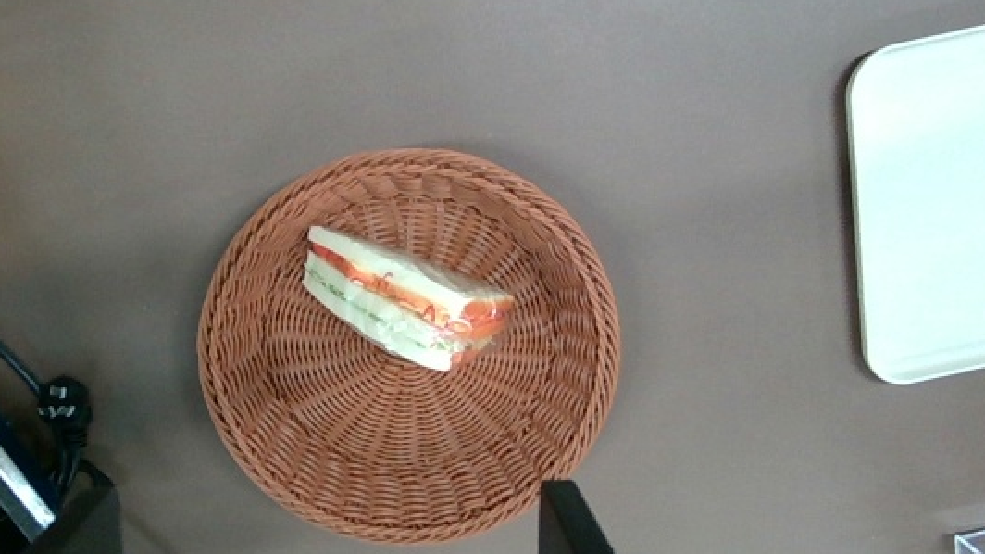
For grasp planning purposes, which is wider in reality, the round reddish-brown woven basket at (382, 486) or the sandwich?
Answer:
round reddish-brown woven basket
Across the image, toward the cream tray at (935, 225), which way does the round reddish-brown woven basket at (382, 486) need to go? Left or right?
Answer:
right
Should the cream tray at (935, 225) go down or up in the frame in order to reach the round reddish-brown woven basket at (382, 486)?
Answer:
down
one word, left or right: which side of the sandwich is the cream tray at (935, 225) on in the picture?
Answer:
right
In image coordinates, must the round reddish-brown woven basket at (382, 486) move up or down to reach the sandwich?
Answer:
up
